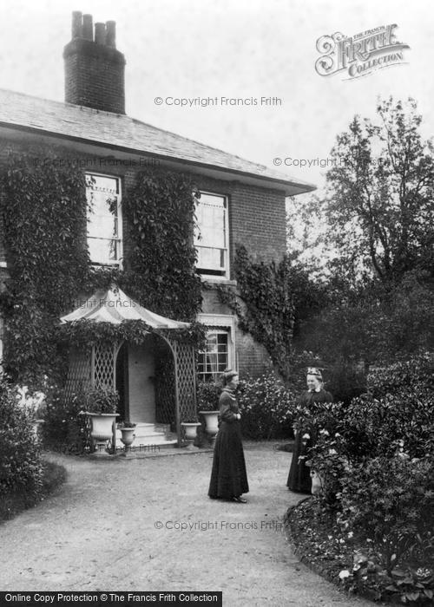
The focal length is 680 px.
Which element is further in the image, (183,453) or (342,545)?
(183,453)

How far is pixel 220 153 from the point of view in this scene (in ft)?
59.5

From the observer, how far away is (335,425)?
7836 millimetres

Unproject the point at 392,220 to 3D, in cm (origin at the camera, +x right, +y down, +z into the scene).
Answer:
(676, -319, 2608)

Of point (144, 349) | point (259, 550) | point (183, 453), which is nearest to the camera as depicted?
point (259, 550)

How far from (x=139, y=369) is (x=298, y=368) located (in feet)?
15.9

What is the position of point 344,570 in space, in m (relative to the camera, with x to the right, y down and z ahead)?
(1.03, 2.17, 5.50)

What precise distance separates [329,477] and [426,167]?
2202 centimetres

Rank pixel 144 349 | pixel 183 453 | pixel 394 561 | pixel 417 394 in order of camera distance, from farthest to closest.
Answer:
pixel 144 349 → pixel 183 453 → pixel 417 394 → pixel 394 561

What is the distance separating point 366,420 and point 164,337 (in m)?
7.22

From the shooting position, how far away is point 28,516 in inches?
308

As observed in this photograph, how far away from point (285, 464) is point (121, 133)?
28.4 feet

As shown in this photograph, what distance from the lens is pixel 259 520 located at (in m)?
7.65

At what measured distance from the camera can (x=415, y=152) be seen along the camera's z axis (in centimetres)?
2695

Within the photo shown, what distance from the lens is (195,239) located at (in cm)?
1647

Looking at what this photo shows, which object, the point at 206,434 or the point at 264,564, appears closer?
the point at 264,564

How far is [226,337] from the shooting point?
16.8 metres

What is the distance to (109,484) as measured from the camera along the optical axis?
9.80m

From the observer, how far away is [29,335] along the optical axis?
520 inches

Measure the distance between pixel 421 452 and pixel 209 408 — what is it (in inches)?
344

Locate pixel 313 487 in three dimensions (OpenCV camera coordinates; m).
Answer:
(1.16, 2.21, 8.13)

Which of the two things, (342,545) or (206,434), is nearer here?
(342,545)

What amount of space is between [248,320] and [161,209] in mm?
3588
